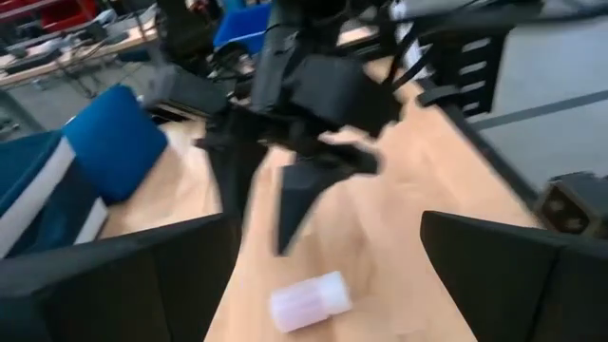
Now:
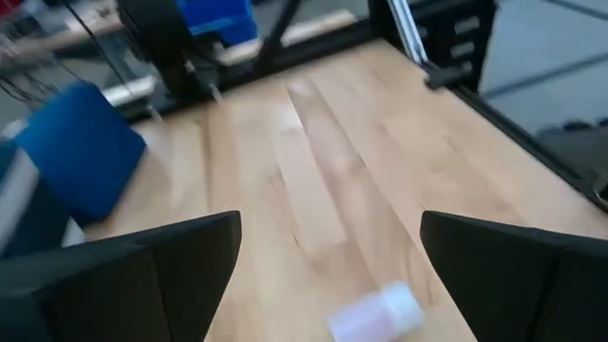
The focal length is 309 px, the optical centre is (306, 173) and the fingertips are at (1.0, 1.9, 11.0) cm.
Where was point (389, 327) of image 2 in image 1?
[318, 307]
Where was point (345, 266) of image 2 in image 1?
[302, 255]
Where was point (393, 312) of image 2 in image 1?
[322, 295]
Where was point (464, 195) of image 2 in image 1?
[422, 203]
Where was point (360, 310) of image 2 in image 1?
[295, 290]
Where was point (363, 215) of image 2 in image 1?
[330, 214]
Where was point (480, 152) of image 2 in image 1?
[448, 166]
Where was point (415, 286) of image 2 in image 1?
[356, 279]
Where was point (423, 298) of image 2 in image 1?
[360, 288]
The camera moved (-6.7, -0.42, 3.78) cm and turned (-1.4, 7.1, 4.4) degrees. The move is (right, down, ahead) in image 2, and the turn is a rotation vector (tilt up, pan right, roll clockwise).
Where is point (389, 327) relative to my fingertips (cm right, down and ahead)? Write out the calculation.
Same point in image 1: (318, 307)
Lens distortion: small
Without the rotation = (318, 307) rotated by (1.4, -7.1, -4.4) degrees = (290, 298)
Shift in x = 290 - 389 = -99 px
Pixels from centre = 290 - 306 = -16 px
Depth = (focal length * move right - pixels from centre * move ahead) / shift = (309 * (-6.7) - (-16) * 3.78) / (-99) = (-2070.3 - (-60.48)) / (-99) = -2009.82 / (-99) = 20.3 cm
Right of the camera = (x - centre x) * depth / focal length = (389 - 306) * 20.3 / 309 = 5.5 cm
Down from the camera = (y - centre y) * depth / focal length = (327 - 173) * 20.3 / 309 = 10.1 cm
From the fingertips = (right, down, depth) - fingertips = (5.5, 10.1, 20.3) - (1.0, 1.9, 11.0) = (4.5, 8.2, 9.3) cm
Between the fingers? no
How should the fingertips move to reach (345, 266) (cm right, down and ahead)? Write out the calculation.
Same point in image 1: (302, 255)
Lens distortion: small
Without the rotation = (302, 255) rotated by (1.4, -7.1, -4.4) degrees = (270, 249)
Shift in x = 270 - 345 = -75 px
Pixels from centre = 270 - 306 = -36 px
Depth = (focal length * move right - pixels from centre * move ahead) / shift = (309 * (-6.7) - (-36) * 3.78) / (-75) = (-2070.3 - (-136.08)) / (-75) = -1934.22 / (-75) = 25.8 cm
Right of the camera = (x - centre x) * depth / focal length = (345 - 306) * 25.8 / 309 = 3.3 cm
Down from the camera = (y - centre y) * depth / focal length = (266 - 173) * 25.8 / 309 = 7.8 cm
From the fingertips = (right, down, depth) - fingertips = (3.3, 7.8, 25.8) - (1.0, 1.9, 11.0) = (2.3, 5.9, 14.8) cm
Between the fingers? no
